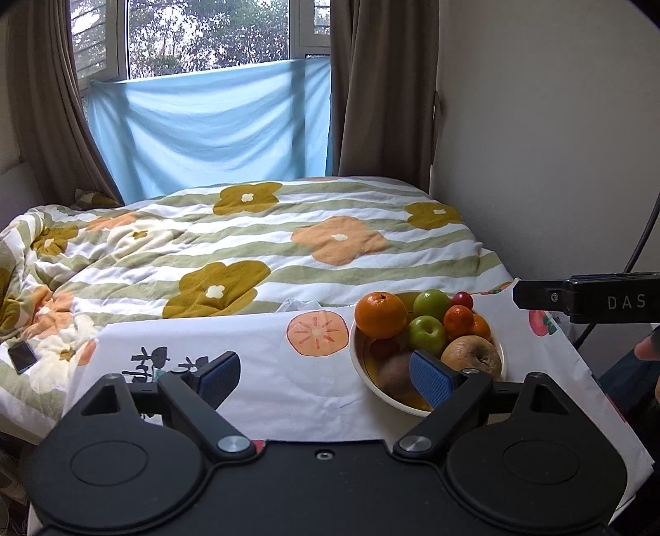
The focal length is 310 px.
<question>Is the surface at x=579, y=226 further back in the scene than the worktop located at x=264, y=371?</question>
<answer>Yes</answer>
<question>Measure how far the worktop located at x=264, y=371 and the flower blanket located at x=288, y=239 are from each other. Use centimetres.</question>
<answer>About 62.8 cm apart.</answer>
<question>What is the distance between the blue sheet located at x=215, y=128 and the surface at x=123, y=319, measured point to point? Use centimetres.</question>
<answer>Best guess: 111.1 cm.</answer>
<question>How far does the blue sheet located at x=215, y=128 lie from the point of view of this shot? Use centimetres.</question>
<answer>The depth is 134.2 cm.</answer>
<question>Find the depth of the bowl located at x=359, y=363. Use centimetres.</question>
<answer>Its depth is about 32.5 cm.</answer>
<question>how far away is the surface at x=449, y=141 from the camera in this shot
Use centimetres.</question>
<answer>123.3 cm, roughly.</answer>
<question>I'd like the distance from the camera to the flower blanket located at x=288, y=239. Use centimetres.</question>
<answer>Looks like 93.4 cm.</answer>
